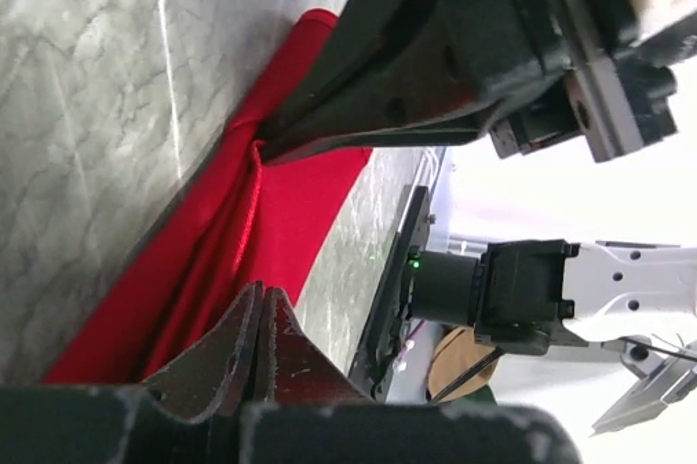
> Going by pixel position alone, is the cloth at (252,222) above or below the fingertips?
above
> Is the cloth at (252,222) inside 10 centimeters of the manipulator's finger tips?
yes
